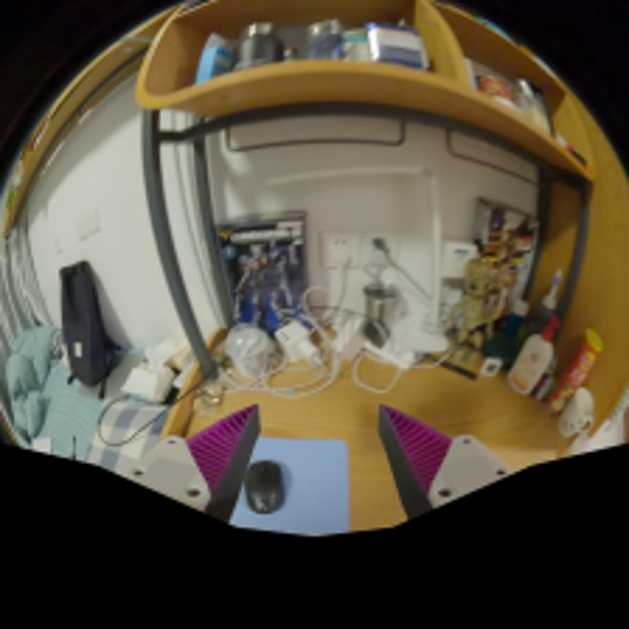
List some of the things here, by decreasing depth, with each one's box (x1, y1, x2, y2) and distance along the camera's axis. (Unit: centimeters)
- white power adapter: [275, 320, 320, 365], 54.4 cm
- metal cup: [365, 284, 399, 345], 53.0 cm
- white cable: [222, 351, 340, 399], 51.0 cm
- blue model kit box: [216, 211, 306, 337], 49.9 cm
- gold robot figurine: [446, 258, 505, 351], 48.7 cm
- blue mouse pad: [230, 438, 351, 534], 34.1 cm
- black computer mouse: [244, 461, 284, 514], 29.2 cm

